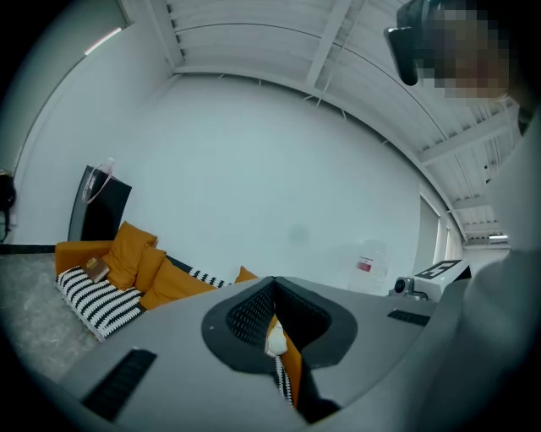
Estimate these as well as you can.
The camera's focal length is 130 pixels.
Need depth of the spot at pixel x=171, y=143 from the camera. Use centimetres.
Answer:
94.6 centimetres
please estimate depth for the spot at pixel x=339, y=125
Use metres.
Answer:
1.198 metres
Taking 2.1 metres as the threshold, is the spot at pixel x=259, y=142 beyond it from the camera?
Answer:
no
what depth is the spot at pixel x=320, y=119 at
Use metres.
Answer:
1.176 metres
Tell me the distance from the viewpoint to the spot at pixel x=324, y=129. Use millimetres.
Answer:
1157 millimetres
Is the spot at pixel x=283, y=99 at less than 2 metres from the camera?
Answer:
yes
